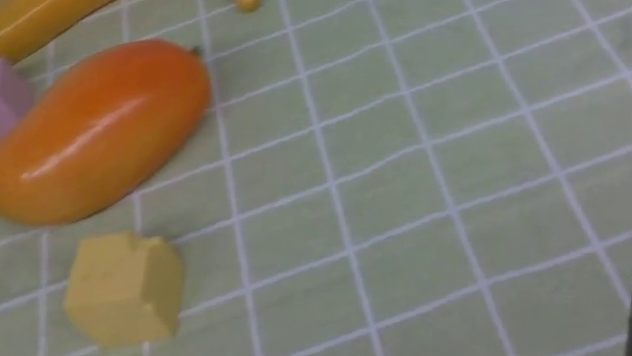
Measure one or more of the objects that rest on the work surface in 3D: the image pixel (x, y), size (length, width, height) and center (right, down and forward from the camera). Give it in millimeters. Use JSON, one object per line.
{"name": "yellow cube", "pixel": [126, 288], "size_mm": [38, 35, 35], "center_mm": [-80, 50, 386]}

